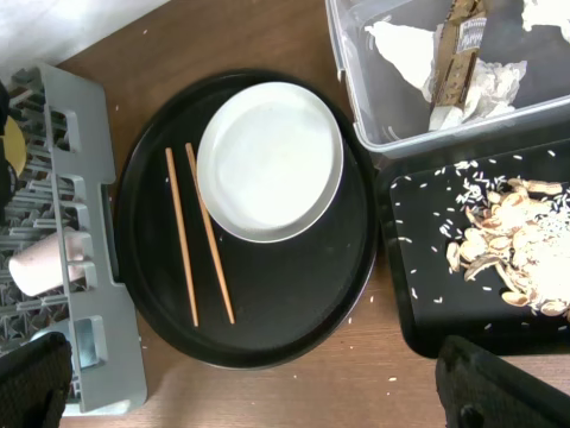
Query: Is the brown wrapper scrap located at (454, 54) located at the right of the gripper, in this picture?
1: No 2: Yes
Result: 2
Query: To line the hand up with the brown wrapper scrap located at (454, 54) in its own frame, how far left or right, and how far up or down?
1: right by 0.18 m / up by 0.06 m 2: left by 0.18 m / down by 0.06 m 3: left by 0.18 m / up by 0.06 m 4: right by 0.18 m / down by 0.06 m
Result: 1
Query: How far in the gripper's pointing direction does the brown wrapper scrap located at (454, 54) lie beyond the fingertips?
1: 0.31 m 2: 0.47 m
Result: 1
